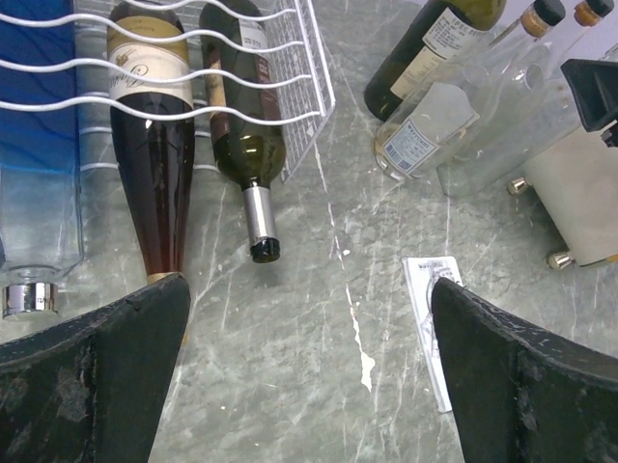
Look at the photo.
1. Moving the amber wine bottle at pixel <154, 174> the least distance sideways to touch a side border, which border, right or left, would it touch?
left
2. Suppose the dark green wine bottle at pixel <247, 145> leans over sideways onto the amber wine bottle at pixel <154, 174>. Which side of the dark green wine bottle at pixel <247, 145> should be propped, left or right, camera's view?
left
